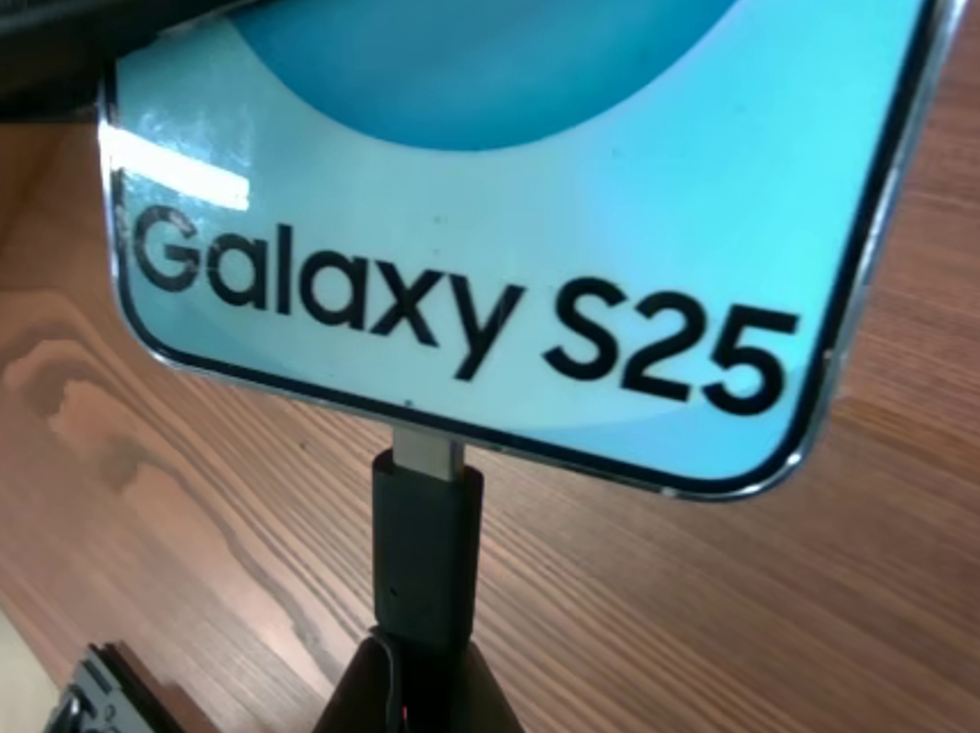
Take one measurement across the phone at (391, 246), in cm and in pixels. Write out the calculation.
Real span ≈ 7.0 cm
Edges: (113, 246), (878, 246)
Span in the image = 878 − 113 = 765 px
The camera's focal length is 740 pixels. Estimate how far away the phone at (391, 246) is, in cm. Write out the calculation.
Depth = focal length × real span / span in the image = 740 × 7.0 / 765 = 6.8 cm
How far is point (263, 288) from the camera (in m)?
0.073
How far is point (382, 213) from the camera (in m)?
0.066
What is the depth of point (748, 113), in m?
0.052
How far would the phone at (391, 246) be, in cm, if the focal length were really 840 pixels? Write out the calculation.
Depth = focal length × real span / span in the image = 840 × 7.0 / 765 = 7.7 cm
